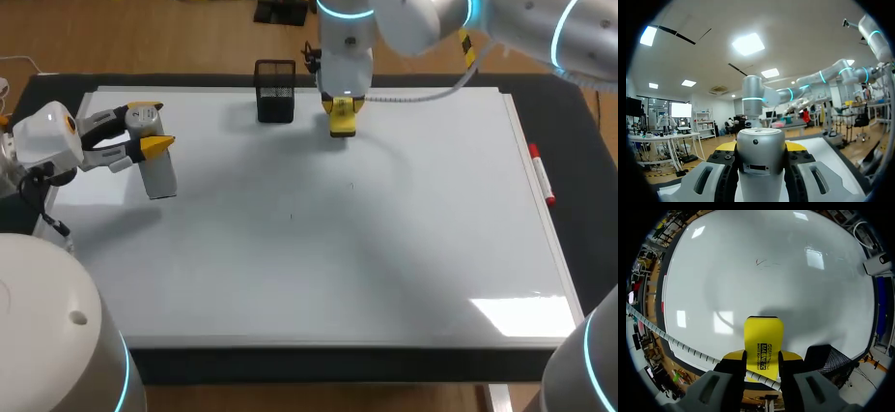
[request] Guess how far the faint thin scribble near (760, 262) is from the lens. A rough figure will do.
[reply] It's roughly 15 centimetres from the lens.
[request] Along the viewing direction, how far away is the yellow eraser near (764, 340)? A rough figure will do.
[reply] It's about 11 centimetres away.
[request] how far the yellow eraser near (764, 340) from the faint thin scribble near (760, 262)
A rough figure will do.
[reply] roughly 14 centimetres
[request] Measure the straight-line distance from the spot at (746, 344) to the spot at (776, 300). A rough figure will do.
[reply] 9 centimetres or so.
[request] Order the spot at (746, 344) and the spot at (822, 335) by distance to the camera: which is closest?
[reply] It looks like the spot at (746, 344) is nearer.
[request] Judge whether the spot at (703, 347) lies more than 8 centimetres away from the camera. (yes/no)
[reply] yes
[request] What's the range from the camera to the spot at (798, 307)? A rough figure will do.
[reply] The spot at (798, 307) sits about 16 centimetres away.
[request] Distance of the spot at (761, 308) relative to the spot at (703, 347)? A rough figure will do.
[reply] Best guess: 17 centimetres.
